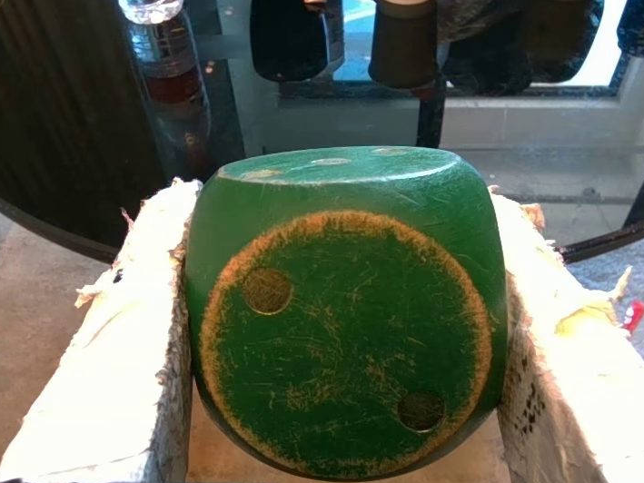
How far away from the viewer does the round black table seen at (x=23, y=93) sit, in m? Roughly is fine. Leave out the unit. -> 0.54
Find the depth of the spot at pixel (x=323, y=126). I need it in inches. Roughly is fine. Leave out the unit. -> 19
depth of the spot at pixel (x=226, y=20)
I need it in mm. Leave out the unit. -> 603
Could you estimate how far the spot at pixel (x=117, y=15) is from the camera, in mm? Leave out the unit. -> 625
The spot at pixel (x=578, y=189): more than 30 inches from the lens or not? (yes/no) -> No
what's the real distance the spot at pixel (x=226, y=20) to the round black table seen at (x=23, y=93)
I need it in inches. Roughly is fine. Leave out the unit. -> 8
